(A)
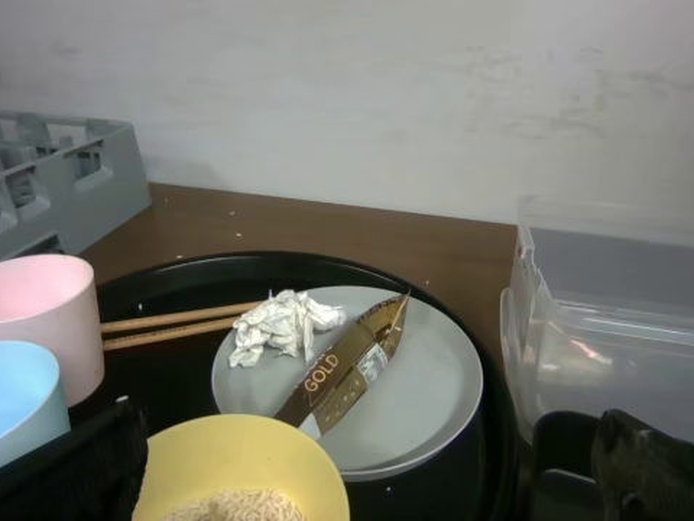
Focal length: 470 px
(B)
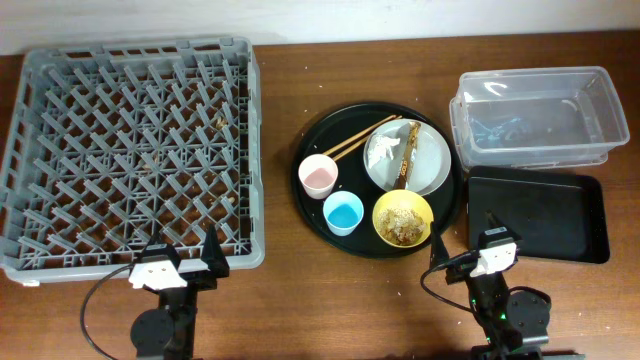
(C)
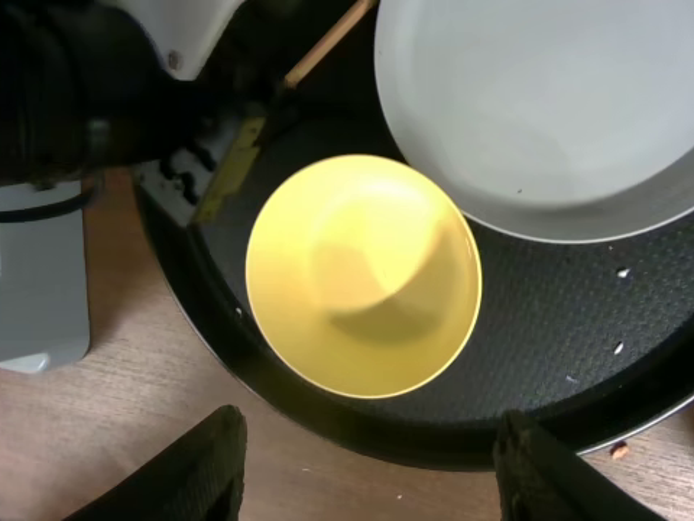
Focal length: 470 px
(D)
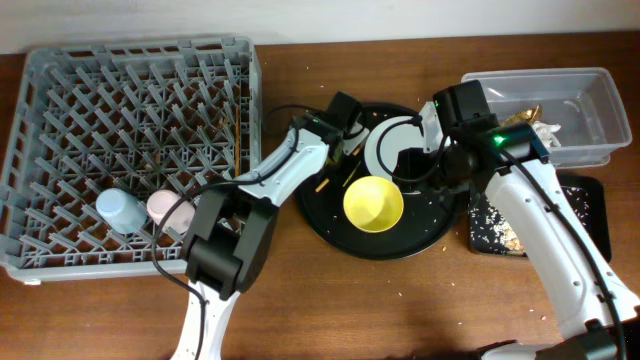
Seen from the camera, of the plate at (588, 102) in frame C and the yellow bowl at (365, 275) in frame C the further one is the yellow bowl.
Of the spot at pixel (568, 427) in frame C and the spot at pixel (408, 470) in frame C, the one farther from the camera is the spot at pixel (408, 470) in frame C.
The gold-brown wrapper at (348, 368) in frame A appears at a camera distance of 0.329 m.
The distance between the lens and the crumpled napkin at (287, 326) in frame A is 0.383 m.
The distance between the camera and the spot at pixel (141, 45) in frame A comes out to 0.611 m.
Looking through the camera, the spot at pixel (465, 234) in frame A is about 0.570 m away.
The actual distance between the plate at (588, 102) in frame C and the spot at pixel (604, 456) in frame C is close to 0.188 m.
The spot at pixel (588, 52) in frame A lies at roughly 0.502 m from the camera.
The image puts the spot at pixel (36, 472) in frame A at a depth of 0.068 m.
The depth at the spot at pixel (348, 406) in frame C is 0.291 m.
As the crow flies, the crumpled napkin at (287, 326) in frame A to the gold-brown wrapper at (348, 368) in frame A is 0.077 m.
